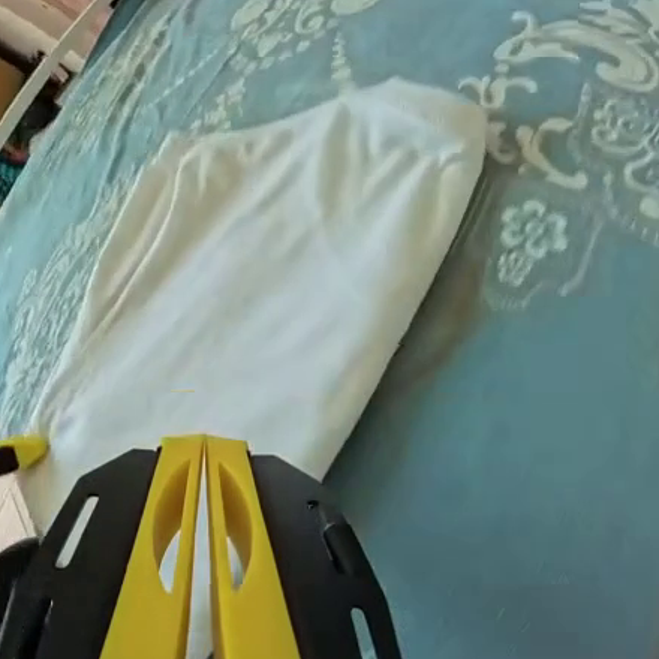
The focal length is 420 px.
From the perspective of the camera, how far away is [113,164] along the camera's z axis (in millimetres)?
636

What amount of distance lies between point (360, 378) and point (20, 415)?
49.6 centimetres

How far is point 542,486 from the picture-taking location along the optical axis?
0.21m

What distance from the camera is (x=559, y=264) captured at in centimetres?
25.7

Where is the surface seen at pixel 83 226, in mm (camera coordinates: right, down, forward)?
(-373, -185, 599)

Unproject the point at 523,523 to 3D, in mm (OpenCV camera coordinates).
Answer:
(109, 92, 202)

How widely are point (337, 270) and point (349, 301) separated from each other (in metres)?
0.03

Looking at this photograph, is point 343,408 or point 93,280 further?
point 93,280

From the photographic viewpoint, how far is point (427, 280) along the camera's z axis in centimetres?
28.9

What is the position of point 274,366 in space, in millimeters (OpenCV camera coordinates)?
(-40, 26, 312)

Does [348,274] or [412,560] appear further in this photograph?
[348,274]

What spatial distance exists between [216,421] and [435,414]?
16.2 centimetres

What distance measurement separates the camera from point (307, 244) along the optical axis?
347mm

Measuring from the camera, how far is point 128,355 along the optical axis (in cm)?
38.5

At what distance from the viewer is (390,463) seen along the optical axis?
0.25m

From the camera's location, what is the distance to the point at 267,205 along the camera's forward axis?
0.39 m

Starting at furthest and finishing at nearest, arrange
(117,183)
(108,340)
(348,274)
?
(117,183)
(108,340)
(348,274)

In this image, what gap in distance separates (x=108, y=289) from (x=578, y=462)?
457mm

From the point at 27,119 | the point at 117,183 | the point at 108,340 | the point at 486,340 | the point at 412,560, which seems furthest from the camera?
the point at 27,119

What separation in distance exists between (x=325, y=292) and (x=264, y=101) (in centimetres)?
31.4

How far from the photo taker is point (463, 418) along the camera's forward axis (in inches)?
9.54

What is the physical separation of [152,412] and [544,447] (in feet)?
0.99
